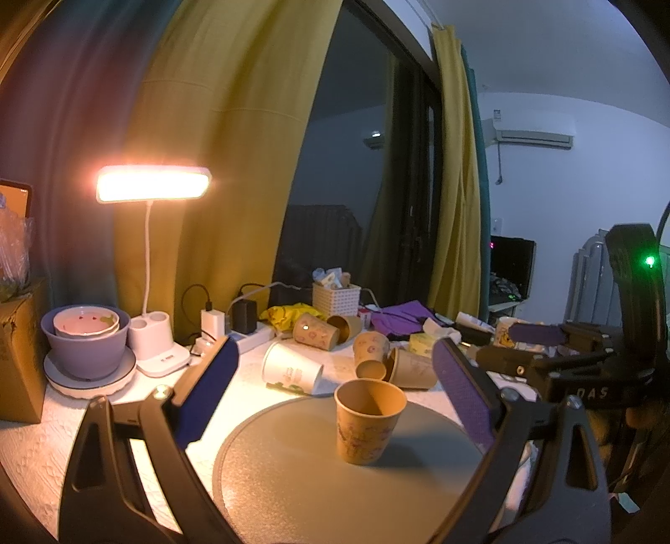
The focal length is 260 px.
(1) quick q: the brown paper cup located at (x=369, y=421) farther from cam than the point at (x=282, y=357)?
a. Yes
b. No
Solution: b
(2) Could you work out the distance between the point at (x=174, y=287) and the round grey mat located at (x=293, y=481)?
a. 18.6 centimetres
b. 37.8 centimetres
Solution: b
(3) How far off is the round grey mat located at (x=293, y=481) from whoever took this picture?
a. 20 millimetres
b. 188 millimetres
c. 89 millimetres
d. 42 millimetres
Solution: b
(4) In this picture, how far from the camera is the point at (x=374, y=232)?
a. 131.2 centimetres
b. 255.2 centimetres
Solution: a
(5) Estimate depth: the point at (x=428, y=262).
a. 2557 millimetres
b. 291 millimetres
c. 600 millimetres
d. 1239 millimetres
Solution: d
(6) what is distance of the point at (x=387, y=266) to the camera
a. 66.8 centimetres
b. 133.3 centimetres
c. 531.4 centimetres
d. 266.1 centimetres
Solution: b
